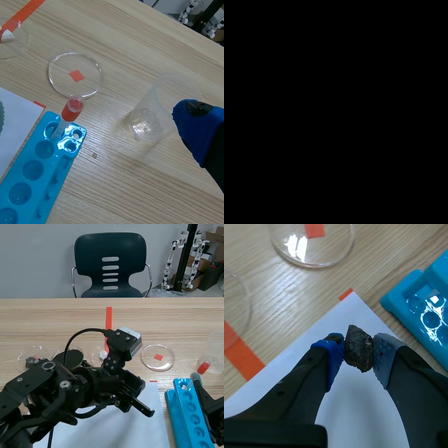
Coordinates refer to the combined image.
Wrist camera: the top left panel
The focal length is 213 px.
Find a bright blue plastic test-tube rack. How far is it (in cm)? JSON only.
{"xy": [32, 185], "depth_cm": 19.1}
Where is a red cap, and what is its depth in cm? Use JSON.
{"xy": [72, 111], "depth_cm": 14.9}
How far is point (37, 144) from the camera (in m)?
0.211
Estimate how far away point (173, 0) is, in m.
1.751
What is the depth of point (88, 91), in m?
0.347
